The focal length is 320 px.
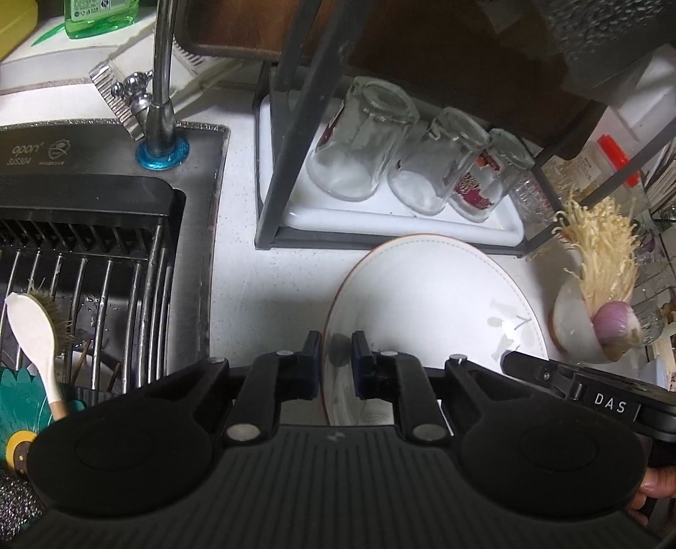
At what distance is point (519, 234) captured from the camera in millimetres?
302

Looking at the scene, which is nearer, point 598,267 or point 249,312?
point 249,312

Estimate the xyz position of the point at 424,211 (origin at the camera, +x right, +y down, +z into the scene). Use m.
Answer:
(0.079, -0.049, 0.277)

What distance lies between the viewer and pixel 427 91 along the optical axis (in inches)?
8.27

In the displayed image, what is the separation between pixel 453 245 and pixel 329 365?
0.120m

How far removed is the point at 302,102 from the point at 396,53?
12.1 centimetres

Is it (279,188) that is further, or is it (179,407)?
(279,188)

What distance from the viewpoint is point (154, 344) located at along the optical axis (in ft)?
0.529

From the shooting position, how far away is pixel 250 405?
7.0 cm

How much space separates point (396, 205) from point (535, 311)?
196 millimetres

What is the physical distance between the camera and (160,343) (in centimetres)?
16.2

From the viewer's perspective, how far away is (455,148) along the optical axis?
0.249 meters

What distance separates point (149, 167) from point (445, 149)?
0.798 ft

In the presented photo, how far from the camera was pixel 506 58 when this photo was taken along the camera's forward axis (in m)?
0.176

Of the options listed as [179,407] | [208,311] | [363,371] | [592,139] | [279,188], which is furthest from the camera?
[592,139]

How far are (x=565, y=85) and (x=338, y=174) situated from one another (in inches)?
7.38

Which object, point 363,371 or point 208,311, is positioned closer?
point 363,371

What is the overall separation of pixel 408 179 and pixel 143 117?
9.09 inches

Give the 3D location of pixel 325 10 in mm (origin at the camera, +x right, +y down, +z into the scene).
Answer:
(-7, -155, 146)

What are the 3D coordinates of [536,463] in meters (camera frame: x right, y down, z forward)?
(0.039, 0.038, 0.043)

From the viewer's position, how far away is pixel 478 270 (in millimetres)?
212

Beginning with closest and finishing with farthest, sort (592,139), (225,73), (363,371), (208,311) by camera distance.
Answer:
(363,371), (208,311), (225,73), (592,139)

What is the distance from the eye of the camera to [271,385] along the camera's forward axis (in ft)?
0.265
